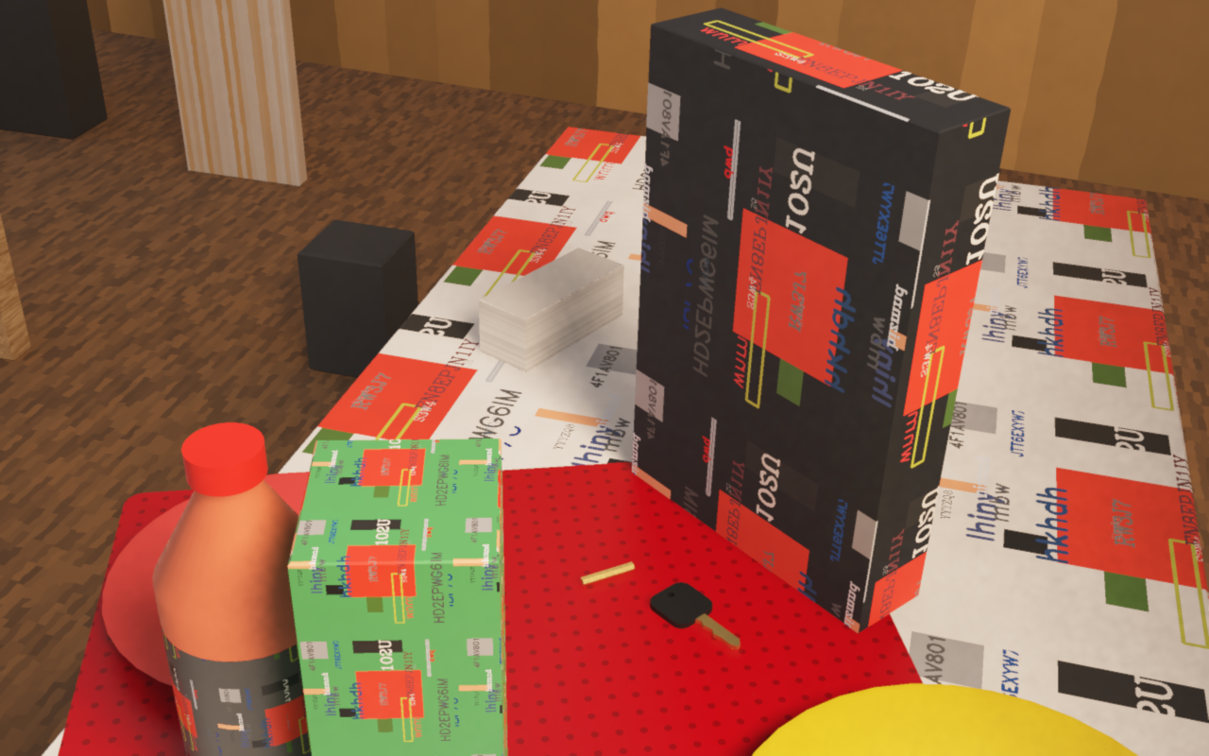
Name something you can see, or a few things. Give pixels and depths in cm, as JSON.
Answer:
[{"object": "block", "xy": [551, 308], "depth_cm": 92.3}]

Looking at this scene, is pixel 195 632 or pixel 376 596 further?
pixel 195 632

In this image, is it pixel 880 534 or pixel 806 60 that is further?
pixel 880 534

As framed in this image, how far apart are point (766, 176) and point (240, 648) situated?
32.6 cm

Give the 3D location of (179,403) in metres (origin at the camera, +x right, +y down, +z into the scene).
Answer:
(-0.648, 0.040, 2.058)

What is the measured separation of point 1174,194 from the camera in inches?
111.28

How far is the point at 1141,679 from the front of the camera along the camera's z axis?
0.686 meters

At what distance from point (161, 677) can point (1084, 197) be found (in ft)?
2.955

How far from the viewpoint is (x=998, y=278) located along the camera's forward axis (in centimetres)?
106.5

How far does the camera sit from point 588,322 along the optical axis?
38.05 inches

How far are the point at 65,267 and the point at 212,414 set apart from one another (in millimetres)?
601

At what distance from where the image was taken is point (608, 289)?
3.189 ft

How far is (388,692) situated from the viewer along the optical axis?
18.93 inches

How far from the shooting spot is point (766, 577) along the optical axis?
29.39 inches

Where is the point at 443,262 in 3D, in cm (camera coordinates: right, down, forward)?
(-29.6, -21.3, 248.4)

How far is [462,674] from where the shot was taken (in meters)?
0.478

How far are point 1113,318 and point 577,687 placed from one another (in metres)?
0.558

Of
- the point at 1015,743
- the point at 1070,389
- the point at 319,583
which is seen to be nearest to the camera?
the point at 319,583
